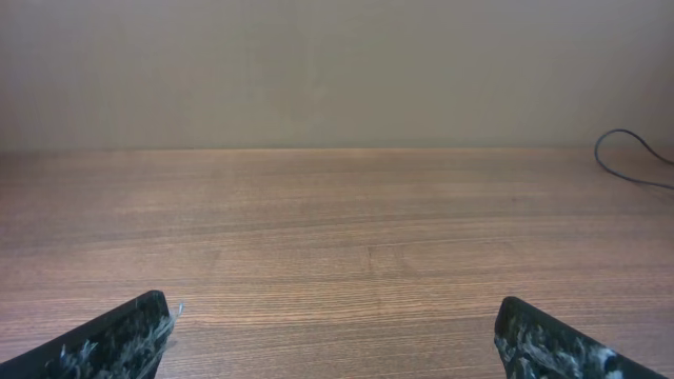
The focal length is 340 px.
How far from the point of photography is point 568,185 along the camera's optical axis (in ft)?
1.732

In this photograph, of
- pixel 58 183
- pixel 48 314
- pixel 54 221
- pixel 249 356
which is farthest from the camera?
pixel 58 183

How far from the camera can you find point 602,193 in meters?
0.508

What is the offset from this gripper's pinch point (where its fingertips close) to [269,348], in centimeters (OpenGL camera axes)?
(-5.4, -9.4, -18.0)

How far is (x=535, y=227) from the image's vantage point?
0.429 metres

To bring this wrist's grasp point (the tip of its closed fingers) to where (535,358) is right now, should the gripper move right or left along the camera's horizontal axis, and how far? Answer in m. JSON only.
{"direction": "right", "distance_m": 0.047}

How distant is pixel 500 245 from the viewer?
0.396 metres

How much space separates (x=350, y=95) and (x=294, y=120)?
108mm

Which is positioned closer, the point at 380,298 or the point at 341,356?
the point at 341,356

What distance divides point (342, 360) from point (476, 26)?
0.541 meters

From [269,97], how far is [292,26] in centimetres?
11.9

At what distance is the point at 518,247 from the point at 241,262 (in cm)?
31.3

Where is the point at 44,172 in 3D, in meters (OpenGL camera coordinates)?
(-0.450, 0.029, -0.519)

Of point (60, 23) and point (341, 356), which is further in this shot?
point (60, 23)

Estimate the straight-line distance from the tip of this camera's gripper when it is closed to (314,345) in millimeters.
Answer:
207

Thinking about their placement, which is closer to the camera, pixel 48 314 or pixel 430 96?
pixel 48 314

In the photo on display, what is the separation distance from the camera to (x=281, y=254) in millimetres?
373

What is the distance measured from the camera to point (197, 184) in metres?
0.497

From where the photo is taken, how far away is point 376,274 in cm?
35.2

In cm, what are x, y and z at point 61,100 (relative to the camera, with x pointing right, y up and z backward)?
(-45.2, 14.8, -55.3)

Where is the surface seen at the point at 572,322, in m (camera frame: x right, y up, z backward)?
(0.212, -0.119, -0.305)

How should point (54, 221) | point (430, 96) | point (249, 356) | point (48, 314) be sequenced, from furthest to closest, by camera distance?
point (430, 96), point (54, 221), point (48, 314), point (249, 356)

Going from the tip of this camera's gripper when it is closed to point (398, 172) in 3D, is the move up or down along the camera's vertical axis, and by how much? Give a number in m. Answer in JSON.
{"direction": "up", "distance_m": 0.064}

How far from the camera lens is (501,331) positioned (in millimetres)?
93

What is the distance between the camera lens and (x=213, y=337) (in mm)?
282

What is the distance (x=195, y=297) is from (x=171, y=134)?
379 mm

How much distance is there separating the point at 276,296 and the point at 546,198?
407 mm
